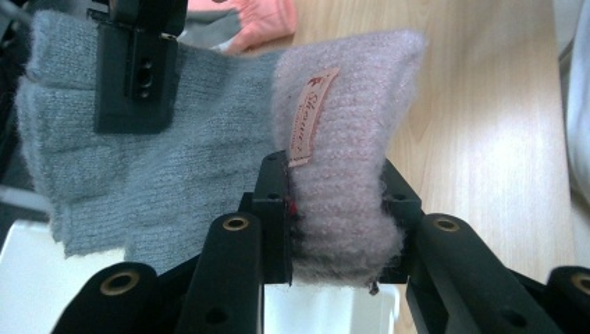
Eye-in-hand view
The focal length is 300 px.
distant one of the spot at pixel [266, 241], the spot at pixel [295, 137]: the spot at pixel [295, 137]
distant one of the spot at pixel [484, 176], the spot at pixel [188, 99]: the spot at pixel [484, 176]
distant one of the spot at pixel [361, 205], the spot at pixel [530, 92]: the spot at pixel [530, 92]
range the spot at pixel [530, 92] to the spot at pixel [188, 99]: 13 inches
camera depth of the spot at pixel [53, 306]: 10 inches
